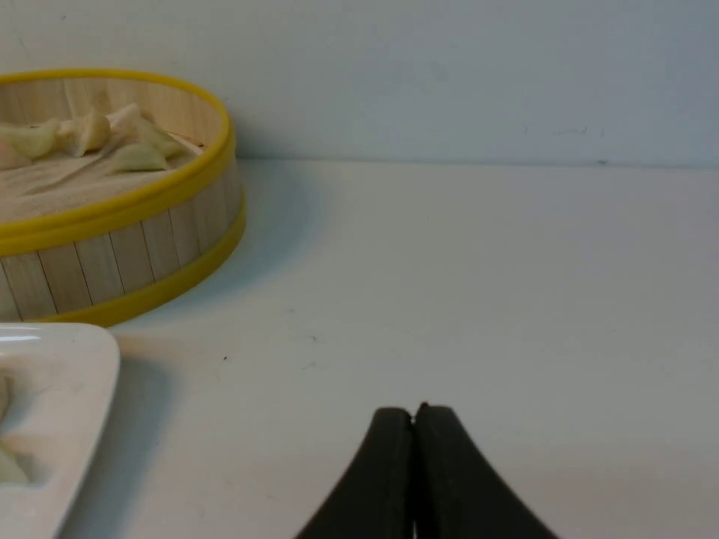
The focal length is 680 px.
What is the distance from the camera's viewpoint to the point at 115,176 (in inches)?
18.40

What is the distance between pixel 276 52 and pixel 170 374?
0.282 metres

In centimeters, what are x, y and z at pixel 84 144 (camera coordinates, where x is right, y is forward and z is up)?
(-19.4, 49.5, 8.8)

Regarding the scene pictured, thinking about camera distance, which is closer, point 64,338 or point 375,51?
point 64,338

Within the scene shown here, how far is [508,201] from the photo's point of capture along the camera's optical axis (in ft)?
1.629

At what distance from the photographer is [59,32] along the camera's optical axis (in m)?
0.533

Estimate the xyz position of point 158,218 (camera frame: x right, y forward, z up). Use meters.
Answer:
(-0.110, 0.380, 0.028)

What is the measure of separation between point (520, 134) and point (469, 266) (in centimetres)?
17.4

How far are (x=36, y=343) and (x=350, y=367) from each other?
0.157 meters

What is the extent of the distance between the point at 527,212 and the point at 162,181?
0.819 feet

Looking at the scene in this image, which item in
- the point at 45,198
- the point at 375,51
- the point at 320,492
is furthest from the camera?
the point at 375,51

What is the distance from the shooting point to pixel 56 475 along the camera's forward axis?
0.962 ft

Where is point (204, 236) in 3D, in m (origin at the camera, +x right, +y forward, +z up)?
(-0.094, 0.417, 0.020)

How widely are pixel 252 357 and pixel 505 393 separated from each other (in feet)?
0.434

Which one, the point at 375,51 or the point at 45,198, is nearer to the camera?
the point at 45,198

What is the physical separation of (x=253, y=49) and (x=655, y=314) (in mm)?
347

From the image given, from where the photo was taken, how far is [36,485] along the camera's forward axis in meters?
0.289

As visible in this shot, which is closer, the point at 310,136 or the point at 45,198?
the point at 45,198

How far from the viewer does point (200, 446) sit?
0.312 meters

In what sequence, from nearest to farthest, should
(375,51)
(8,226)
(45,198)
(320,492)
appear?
(320,492), (8,226), (45,198), (375,51)

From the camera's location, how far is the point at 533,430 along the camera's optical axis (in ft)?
1.021

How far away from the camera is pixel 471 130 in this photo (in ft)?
1.799

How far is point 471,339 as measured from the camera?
0.366 meters
